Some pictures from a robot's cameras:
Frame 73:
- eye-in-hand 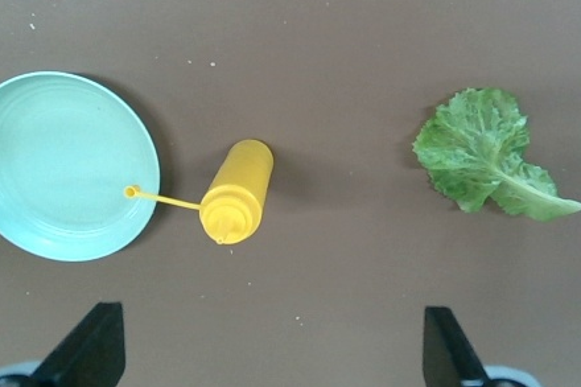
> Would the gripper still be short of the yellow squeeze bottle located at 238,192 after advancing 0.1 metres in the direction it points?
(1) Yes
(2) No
1
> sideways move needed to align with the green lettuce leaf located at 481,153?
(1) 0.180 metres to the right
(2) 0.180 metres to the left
1
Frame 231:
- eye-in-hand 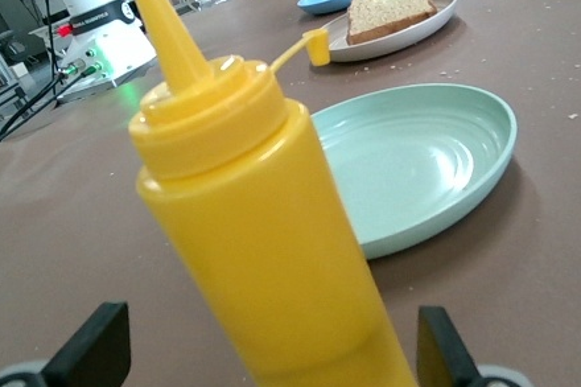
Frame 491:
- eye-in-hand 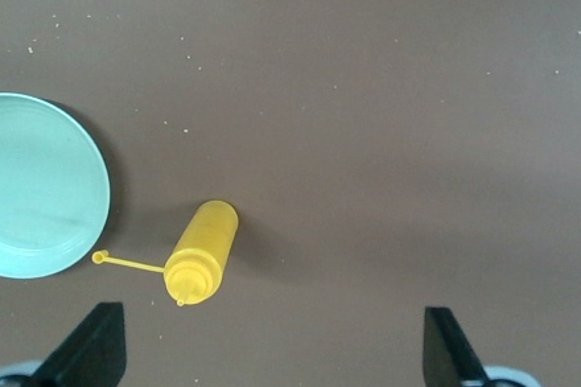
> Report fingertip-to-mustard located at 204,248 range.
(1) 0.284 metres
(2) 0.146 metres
1
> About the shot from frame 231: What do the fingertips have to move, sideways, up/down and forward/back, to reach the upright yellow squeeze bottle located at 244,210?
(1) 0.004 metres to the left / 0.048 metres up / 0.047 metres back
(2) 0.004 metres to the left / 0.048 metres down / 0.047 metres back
1
